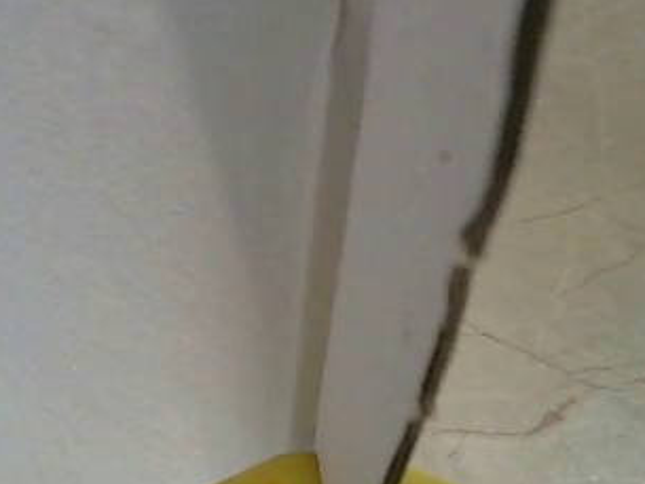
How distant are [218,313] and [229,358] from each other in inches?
0.47

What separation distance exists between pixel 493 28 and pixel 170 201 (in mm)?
67

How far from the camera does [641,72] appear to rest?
0.243 ft

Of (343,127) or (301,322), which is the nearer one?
(343,127)

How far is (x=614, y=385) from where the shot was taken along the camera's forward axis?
0.102 metres

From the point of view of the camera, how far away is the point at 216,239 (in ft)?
0.428

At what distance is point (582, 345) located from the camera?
0.101 meters

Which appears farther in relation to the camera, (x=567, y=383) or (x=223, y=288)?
(x=223, y=288)

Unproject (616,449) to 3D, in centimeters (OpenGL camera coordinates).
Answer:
(3.8, -2.7, -10.9)

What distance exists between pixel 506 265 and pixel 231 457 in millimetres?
100

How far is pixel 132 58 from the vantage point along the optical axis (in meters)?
0.114

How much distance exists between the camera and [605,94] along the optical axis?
77 mm

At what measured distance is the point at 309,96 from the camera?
100 mm

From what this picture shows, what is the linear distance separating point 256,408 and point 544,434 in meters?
0.061

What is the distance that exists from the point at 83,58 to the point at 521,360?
75 mm

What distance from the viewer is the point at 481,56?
0.083 meters

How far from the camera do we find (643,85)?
0.075 metres

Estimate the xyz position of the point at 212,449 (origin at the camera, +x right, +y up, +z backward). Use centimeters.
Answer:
(-2.4, -4.5, -18.4)

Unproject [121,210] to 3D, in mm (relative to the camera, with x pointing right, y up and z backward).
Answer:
(-34, 6, -141)

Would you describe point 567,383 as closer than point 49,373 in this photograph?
Yes

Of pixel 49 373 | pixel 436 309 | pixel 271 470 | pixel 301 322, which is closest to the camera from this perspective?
pixel 271 470

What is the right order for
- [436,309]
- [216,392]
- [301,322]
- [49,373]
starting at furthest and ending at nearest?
[49,373] > [216,392] > [301,322] > [436,309]

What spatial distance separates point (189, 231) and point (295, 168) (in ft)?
0.102
